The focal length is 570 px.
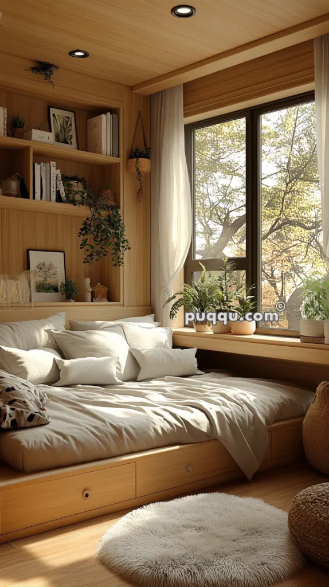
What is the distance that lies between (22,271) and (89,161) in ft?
3.60

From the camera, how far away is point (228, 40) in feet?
12.5

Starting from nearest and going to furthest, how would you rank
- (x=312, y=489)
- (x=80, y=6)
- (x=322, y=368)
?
(x=312, y=489) < (x=80, y=6) < (x=322, y=368)

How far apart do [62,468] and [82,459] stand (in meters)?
0.10

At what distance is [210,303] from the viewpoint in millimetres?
4477

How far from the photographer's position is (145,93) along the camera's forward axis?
482 cm

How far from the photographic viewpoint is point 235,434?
3201mm

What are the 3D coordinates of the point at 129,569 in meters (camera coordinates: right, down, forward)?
(-0.13, 1.05, 2.18)

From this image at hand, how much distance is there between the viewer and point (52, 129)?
4.44m

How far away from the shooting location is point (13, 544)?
7.98 feet

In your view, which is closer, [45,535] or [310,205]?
[45,535]

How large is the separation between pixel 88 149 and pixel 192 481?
2.85 m

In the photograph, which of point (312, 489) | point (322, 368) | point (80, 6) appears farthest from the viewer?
point (322, 368)

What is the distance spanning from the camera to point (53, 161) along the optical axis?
4.51 m

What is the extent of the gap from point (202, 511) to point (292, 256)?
2.09 m

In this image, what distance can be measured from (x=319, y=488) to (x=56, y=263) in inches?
109

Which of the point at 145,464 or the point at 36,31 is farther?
the point at 36,31

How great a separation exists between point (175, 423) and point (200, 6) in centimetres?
239

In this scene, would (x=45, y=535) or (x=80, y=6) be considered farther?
(x=80, y=6)

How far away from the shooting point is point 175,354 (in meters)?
4.11

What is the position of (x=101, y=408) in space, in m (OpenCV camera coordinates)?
(-0.34, 0.63, 3.13)

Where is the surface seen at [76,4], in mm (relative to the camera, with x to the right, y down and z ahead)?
(-510, -1673, 3312)

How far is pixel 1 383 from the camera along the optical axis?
111 inches
